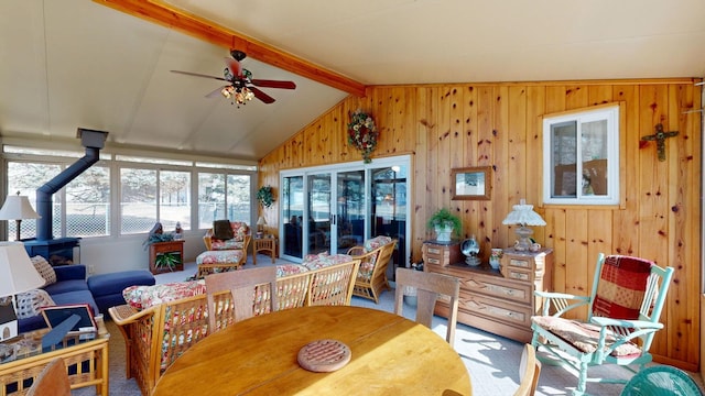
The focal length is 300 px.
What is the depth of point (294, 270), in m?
2.518
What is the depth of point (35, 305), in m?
2.375
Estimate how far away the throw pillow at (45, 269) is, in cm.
340.6
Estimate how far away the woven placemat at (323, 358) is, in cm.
122.5
